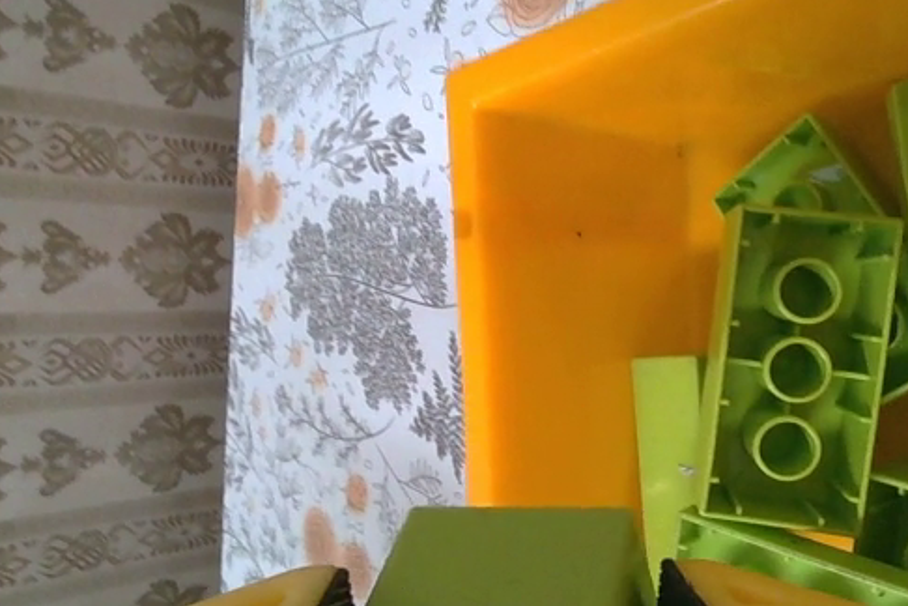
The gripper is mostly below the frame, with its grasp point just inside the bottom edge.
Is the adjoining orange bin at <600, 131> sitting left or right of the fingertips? Right, no doubt.
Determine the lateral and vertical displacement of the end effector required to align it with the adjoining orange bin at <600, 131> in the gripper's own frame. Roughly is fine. It's 0.02 m right and 0.04 m up in the gripper's frame.
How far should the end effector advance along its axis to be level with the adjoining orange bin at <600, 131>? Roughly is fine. 0.11 m in the pointing direction.
